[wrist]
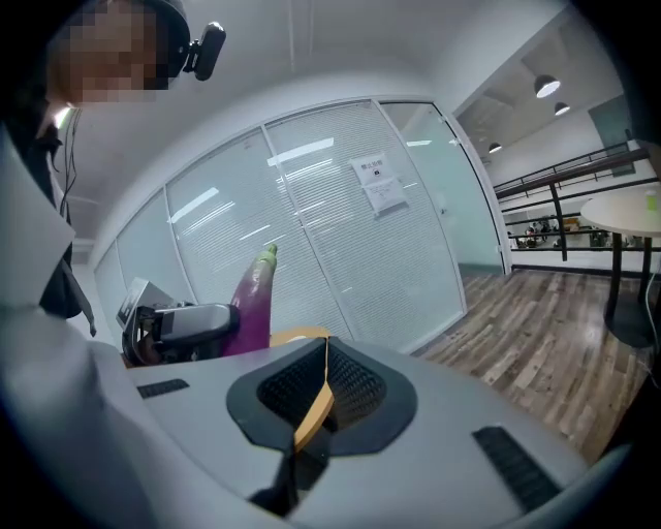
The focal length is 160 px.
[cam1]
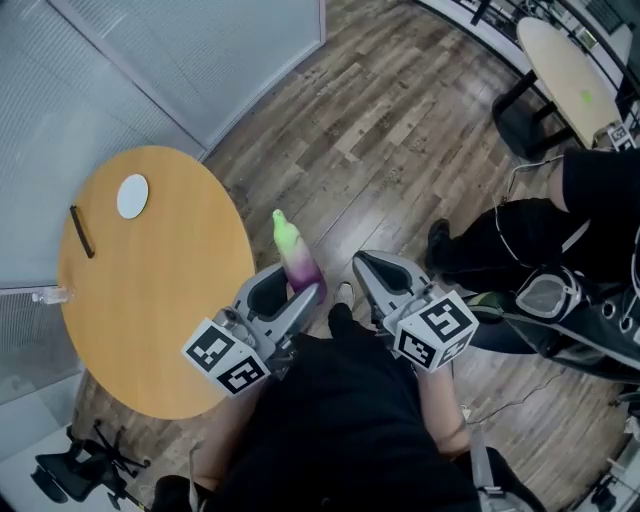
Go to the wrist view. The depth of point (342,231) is 114 cm.
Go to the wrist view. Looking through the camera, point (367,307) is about 118 cm away.
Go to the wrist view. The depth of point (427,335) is 124 cm.
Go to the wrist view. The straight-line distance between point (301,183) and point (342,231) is 48 cm.
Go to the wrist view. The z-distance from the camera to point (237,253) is 110 cm.
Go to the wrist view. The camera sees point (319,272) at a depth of 115 cm.
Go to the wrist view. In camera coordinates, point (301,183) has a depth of 110 cm.
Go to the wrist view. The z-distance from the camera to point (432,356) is 106 cm.
